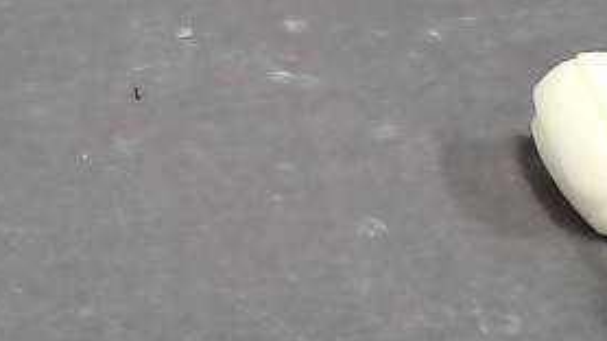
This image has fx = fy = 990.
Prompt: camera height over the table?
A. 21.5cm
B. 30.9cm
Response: A

